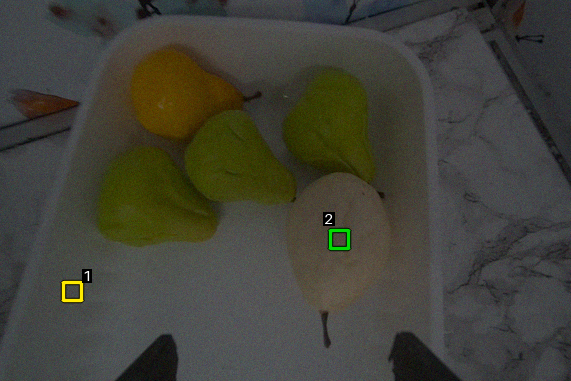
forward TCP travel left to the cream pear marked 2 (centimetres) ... 7.9
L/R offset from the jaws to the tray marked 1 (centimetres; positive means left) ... 14.9
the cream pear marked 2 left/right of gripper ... right
